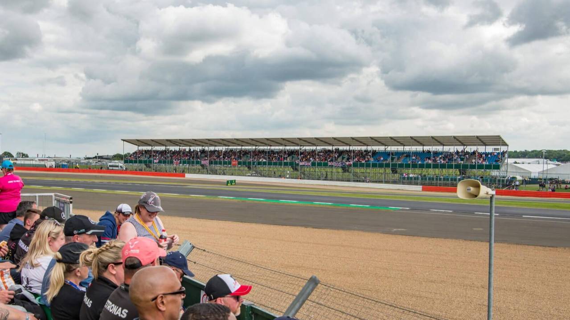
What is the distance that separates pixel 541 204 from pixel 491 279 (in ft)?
101

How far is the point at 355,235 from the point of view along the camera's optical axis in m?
15.3

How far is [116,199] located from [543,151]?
5129 cm

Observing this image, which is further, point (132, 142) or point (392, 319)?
point (132, 142)

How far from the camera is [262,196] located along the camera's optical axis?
3188 cm

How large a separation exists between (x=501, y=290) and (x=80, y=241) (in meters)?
7.84

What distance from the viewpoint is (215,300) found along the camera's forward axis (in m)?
3.15

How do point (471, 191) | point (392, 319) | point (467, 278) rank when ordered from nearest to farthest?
point (471, 191), point (392, 319), point (467, 278)

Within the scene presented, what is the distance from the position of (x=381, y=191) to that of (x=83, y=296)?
130 ft

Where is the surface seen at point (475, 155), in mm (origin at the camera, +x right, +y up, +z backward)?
(21935, 462, -50281)

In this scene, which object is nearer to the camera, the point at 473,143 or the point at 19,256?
the point at 19,256

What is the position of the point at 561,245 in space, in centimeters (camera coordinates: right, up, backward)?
(909, -283, -1434)

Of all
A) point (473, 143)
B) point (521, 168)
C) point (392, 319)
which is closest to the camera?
point (392, 319)

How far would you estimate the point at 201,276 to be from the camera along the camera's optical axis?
8211 millimetres

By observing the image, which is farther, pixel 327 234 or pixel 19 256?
pixel 327 234

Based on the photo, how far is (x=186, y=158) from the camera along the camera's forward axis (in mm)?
67562

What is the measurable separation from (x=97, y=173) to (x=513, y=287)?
60667 mm

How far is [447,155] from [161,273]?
5389cm

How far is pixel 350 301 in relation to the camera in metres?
7.60

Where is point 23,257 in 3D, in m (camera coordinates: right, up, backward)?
(-3.20, -1.20, -5.33)

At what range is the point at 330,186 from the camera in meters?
49.1

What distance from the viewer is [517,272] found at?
10.3 meters

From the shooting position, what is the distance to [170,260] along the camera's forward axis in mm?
4180
